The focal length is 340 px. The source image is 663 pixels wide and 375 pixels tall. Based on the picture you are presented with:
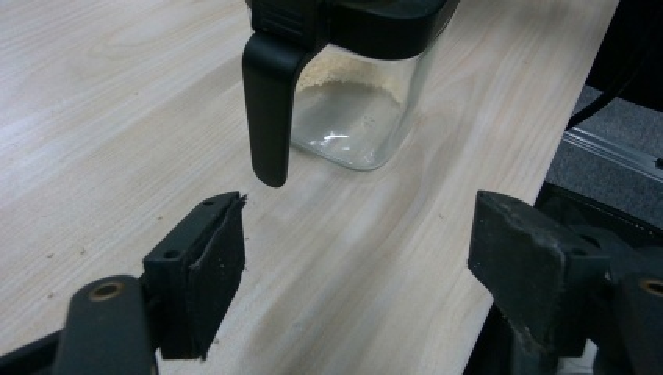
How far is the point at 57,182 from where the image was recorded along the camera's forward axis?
0.512 ft

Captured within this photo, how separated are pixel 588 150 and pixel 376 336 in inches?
46.09

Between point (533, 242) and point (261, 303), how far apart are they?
0.099m

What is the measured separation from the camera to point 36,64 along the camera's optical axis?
0.657 feet

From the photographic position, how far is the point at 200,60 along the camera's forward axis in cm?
21.2

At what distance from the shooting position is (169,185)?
16.0 cm

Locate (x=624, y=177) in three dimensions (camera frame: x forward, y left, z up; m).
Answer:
(0.960, -0.835, 0.030)

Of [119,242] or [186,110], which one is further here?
[186,110]

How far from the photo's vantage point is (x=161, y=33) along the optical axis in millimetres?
225

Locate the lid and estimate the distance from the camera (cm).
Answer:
(269, 94), 10.6 cm

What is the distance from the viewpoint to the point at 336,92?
0.201 m

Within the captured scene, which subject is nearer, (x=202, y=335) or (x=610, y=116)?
(x=202, y=335)

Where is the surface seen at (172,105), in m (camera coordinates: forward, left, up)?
(0.189, 0.089, 0.046)

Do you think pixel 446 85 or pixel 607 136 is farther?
pixel 607 136

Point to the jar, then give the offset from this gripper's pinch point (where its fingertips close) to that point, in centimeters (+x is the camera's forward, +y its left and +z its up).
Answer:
[368,102], offset (8.5, -1.2, 5.7)

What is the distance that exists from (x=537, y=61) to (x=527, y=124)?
69mm

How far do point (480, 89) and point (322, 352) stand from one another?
0.592 feet

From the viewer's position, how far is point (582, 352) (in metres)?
0.068

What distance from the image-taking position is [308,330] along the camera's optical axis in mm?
127
